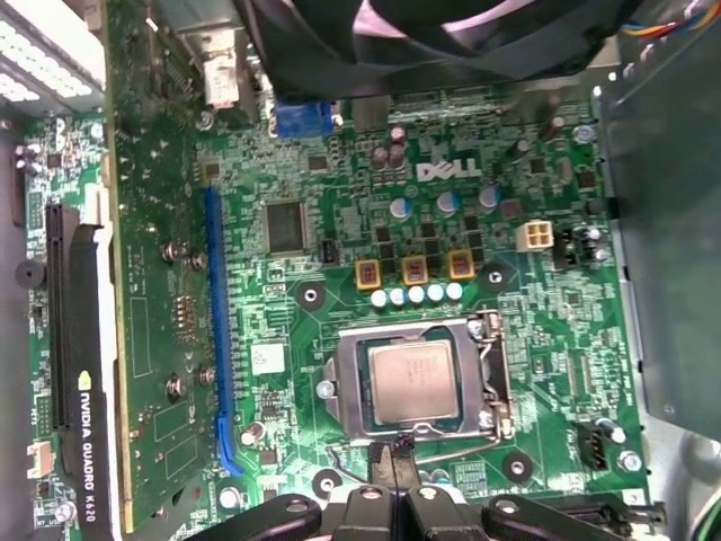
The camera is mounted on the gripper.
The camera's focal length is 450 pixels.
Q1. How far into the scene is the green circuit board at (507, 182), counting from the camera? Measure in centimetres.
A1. approximately 18.4 centimetres

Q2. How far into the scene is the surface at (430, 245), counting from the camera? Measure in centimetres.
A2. approximately 18.2 centimetres

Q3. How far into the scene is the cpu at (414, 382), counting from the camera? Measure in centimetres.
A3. approximately 17.2 centimetres

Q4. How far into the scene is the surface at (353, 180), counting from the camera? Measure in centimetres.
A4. approximately 18.5 centimetres

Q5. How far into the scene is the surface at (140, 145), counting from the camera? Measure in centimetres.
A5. approximately 12.7 centimetres

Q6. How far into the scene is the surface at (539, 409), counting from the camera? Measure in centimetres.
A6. approximately 17.5 centimetres

